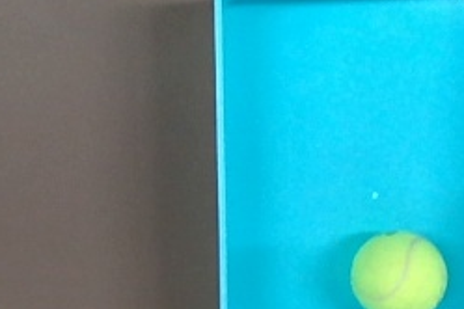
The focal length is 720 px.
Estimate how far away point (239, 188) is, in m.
0.551
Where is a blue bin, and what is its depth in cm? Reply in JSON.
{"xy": [250, 179], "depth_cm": 54.9}
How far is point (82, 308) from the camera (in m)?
0.579
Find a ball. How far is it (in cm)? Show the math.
Position in the image: (399, 272)
Opposite edges: (351, 277), (448, 277)
Size in pixels = 448 − 351 = 97 px
True size ≈ 6.7 cm
Distance = focal length × true size / size in pixels = 720 × 6.7 / 97 = 49.7 cm
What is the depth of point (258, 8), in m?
0.517
